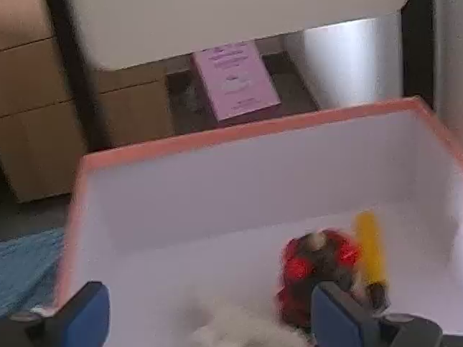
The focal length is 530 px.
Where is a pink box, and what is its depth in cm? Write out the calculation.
Position in the image: (235, 77)
Opposite edges: (205, 90), (265, 68)
Size in the image = √((265 - 205)² + (90 - 68)²) = 64 px
Real size ≈ 16.2 cm
Depth = focal length · real size / size in the image = 530 · 16.2 / 64 = 134.2 cm
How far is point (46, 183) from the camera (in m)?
1.206
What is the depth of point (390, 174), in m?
0.489
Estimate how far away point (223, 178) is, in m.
0.482
